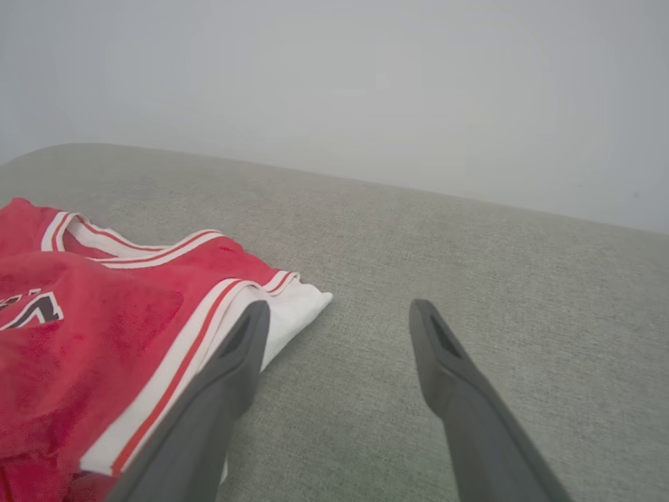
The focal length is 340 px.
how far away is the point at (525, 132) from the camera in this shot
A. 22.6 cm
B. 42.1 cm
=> B. 42.1 cm
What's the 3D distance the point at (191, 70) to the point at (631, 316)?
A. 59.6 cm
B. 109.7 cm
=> A. 59.6 cm
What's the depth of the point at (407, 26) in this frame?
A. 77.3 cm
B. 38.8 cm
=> B. 38.8 cm
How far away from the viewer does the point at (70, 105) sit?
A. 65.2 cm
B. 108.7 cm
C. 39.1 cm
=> A. 65.2 cm
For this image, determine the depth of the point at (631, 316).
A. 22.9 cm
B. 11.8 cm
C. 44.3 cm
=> A. 22.9 cm
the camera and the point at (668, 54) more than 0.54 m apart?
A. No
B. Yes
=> A. No
